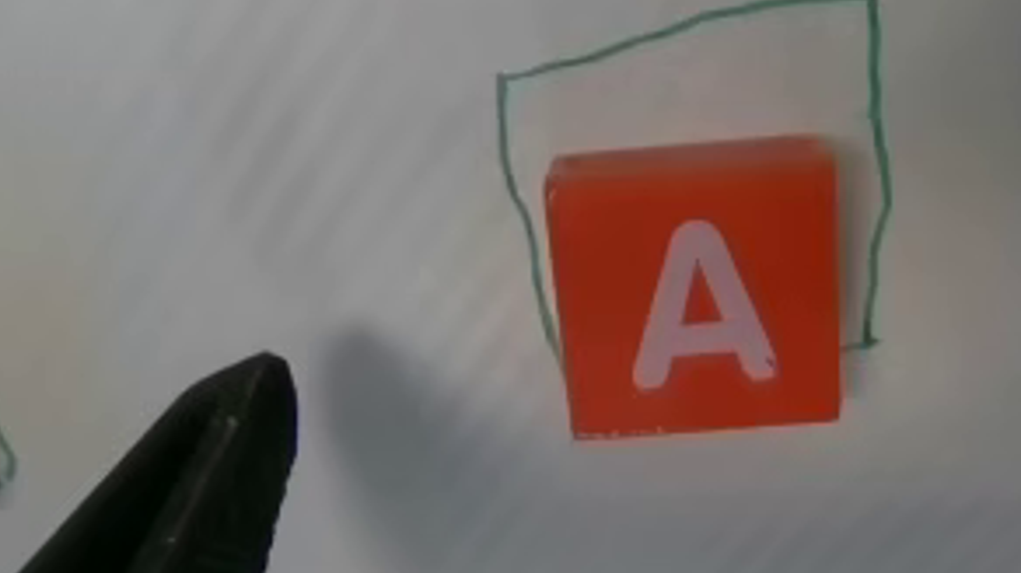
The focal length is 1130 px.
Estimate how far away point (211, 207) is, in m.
0.130
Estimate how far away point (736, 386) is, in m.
0.122
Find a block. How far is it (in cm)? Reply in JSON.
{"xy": [701, 284], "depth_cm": 11.8}
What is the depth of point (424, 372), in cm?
13.8
